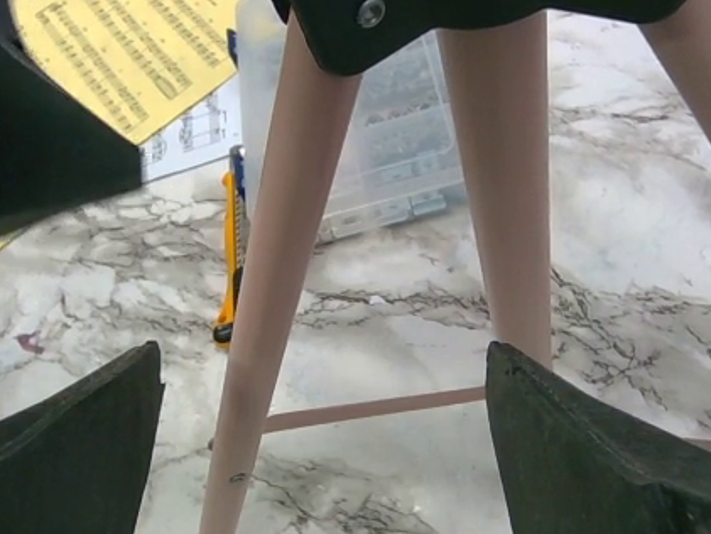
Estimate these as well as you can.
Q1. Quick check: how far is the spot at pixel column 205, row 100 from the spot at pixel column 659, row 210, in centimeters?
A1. about 32.3 centimeters

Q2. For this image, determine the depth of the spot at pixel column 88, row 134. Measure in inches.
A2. about 7.5 inches

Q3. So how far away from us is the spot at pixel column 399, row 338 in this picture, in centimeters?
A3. about 36.2 centimeters

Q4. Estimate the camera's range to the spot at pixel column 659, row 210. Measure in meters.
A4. about 0.360 meters

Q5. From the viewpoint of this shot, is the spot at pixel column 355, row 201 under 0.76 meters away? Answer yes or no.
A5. yes

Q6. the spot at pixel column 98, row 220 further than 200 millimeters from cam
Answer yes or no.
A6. yes

